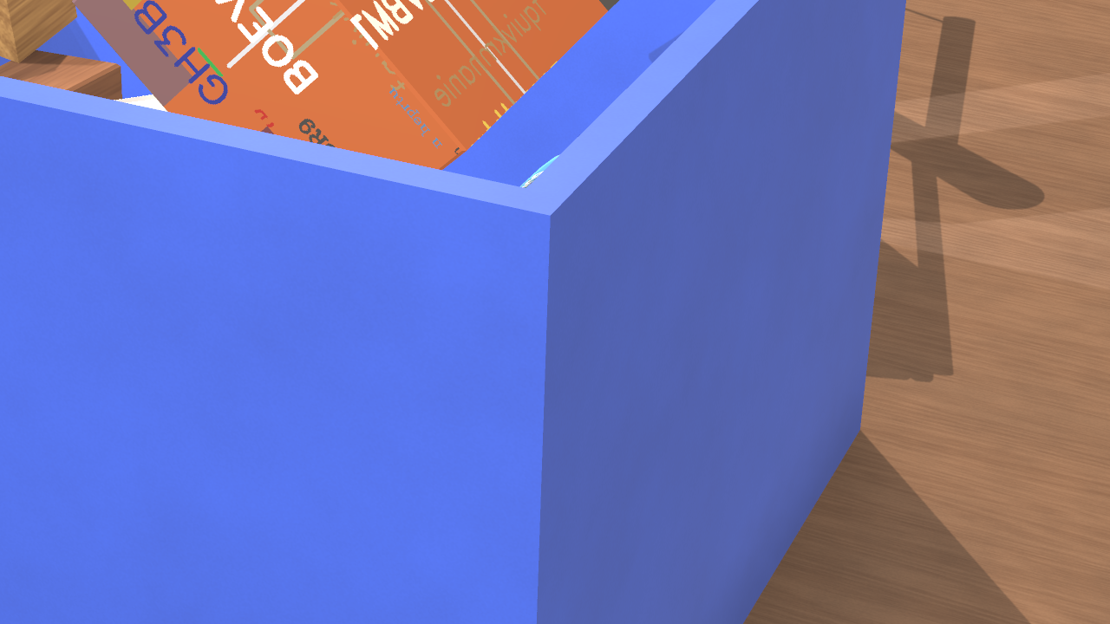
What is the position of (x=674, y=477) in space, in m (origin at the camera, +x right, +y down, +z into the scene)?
(0.032, 0.044, 0.652)

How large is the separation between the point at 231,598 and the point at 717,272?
0.154m

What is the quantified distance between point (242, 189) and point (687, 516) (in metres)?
0.186

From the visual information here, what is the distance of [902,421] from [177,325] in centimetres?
37.1

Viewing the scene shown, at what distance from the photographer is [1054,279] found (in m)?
0.972

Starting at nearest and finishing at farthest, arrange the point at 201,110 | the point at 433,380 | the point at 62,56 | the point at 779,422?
the point at 433,380, the point at 201,110, the point at 779,422, the point at 62,56

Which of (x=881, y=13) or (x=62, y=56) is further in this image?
(x=62, y=56)

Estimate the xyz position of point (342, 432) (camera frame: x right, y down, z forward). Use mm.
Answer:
(-49, 28, 566)

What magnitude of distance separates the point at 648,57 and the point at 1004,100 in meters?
0.351

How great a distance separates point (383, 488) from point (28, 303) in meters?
0.099

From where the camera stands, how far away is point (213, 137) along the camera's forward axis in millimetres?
546

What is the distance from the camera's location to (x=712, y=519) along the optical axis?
0.700 metres

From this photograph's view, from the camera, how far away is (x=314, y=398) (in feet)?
1.853

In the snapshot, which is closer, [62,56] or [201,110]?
[201,110]

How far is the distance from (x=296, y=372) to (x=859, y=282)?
0.299m

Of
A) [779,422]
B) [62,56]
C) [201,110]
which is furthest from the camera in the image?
[62,56]

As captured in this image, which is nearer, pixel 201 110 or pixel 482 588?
pixel 482 588

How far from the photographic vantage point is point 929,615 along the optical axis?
0.770 m

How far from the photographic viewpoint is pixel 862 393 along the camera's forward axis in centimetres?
85.8

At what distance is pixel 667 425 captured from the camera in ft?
2.084

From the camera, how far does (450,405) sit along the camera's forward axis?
55.0cm

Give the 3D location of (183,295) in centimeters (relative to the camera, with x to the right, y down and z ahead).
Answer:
(-8.6, -0.4, 56.7)

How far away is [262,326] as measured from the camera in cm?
56.1
